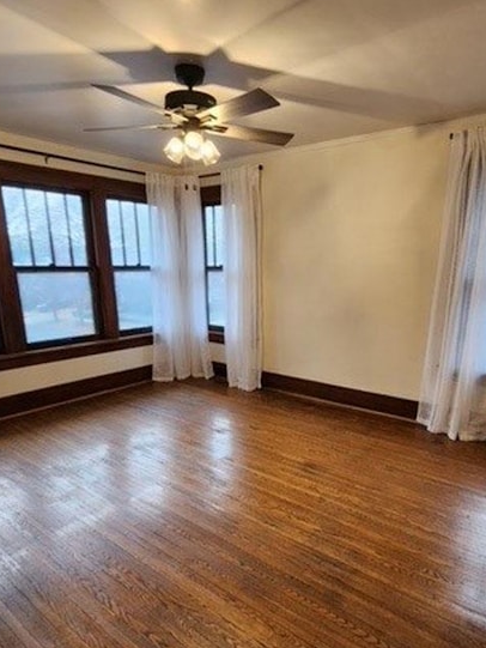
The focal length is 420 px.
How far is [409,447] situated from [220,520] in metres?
1.72

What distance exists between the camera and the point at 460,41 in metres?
2.20

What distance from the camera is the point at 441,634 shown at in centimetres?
150

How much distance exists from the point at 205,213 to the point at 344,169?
1961mm

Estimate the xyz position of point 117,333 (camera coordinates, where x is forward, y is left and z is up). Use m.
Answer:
(5.04, 1.43, -0.16)

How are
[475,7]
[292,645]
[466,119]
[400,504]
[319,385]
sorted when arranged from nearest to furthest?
[292,645] → [475,7] → [400,504] → [466,119] → [319,385]

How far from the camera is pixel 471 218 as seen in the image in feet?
10.4

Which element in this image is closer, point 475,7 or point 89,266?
point 475,7

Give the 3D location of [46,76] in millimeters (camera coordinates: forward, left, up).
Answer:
(2866, 1172, 1466)

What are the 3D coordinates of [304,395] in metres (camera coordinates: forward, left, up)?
(4.56, -0.70, -0.83)

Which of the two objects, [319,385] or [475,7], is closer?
[475,7]

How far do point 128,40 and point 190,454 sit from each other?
2593 mm

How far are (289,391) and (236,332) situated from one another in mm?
911

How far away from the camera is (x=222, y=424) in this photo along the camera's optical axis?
3.83 metres

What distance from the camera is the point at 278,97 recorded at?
3.09 metres

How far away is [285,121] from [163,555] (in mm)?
3267

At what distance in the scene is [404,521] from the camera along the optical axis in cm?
224

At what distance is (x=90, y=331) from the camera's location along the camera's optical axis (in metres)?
4.90

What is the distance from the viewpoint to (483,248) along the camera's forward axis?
10.2ft

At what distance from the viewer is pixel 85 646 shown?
5.10ft

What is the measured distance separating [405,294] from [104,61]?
2.75m

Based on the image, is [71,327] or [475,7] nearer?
[475,7]

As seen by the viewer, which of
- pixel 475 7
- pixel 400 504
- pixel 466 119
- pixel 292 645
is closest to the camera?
pixel 292 645
